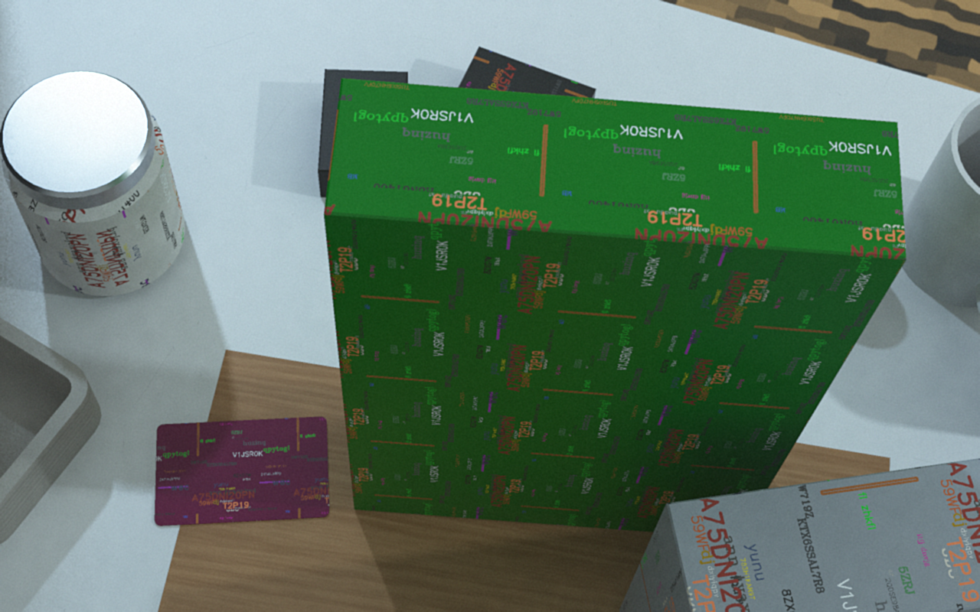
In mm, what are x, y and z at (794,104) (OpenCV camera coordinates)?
(175, -116, 893)

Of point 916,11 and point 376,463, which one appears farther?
point 916,11

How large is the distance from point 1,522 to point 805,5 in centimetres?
131.6

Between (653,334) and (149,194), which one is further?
(149,194)

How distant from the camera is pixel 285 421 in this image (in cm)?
79.1

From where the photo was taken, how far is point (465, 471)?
71.3cm

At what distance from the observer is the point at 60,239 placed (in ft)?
2.495

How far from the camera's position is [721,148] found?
52.4cm

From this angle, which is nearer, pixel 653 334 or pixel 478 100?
pixel 478 100

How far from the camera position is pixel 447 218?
19.98 inches

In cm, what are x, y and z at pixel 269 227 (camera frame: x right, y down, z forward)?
(-12.0, -4.3, 84.2)

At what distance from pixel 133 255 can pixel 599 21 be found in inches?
12.27

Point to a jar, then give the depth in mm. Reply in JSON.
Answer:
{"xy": [93, 182], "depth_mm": 729}

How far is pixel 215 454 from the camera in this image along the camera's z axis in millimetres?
781

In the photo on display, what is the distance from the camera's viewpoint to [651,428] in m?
0.652

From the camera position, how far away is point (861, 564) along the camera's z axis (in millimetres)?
605

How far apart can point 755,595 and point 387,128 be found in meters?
0.232

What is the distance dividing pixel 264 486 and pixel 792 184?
0.358 metres
